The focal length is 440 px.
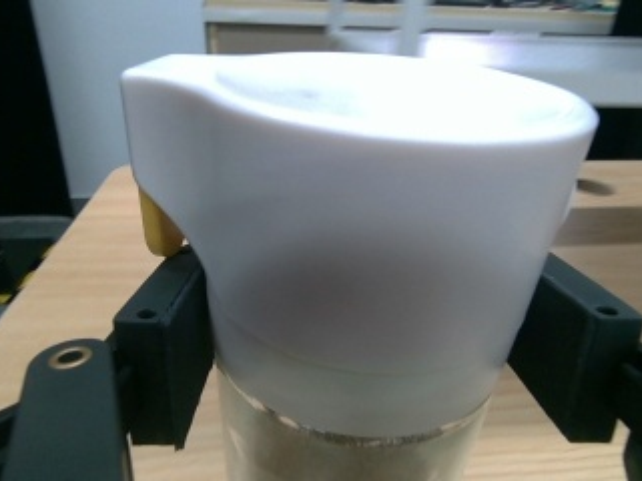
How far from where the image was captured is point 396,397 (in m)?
0.069

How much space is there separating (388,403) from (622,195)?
21.52 inches

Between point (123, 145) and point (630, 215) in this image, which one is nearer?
point (630, 215)

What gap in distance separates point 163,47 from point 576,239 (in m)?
1.297

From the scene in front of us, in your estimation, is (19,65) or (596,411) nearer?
(596,411)

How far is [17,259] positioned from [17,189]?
0.203 meters

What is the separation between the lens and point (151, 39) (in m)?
1.295

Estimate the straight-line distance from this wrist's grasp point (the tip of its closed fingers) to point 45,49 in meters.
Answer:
1.542

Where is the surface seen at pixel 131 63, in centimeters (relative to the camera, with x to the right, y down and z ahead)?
(-58.5, -54.8, 132.0)

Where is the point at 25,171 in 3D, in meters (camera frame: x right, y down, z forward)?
(-0.837, -0.196, 1.198)

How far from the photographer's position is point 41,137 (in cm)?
115.3

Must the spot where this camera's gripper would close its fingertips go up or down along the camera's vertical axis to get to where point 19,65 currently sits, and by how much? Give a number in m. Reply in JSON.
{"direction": "up", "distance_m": 0.447}

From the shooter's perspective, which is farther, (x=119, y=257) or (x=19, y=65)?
(x=19, y=65)

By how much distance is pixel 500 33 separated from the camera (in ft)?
4.648

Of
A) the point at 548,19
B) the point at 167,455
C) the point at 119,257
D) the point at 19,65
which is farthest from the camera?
the point at 548,19

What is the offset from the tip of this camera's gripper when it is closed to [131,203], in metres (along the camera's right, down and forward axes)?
(-0.169, -0.039, 0.256)

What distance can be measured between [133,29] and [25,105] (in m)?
0.390

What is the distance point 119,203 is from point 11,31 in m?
0.993

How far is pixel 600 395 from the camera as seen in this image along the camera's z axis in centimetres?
7.3

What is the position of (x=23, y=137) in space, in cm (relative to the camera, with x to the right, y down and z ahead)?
(-80.7, -28.0, 114.7)

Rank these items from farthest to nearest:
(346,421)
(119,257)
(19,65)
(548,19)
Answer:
(548,19) > (19,65) > (119,257) > (346,421)

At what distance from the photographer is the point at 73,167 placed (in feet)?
4.806

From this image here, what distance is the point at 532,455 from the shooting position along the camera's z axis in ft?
0.631

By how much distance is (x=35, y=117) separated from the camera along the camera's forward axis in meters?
1.126

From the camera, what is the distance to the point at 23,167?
3.906ft

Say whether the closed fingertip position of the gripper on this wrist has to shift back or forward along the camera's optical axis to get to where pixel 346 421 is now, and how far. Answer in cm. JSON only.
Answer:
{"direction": "back", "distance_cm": 4.3}
